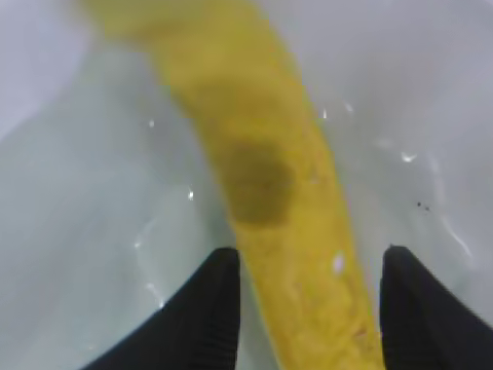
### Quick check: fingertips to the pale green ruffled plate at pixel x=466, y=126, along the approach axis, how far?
It's 9.6 cm.

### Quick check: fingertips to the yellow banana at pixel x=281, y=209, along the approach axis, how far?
It's 4.1 cm.

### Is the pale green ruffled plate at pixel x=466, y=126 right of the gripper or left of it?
From what I can see, right.

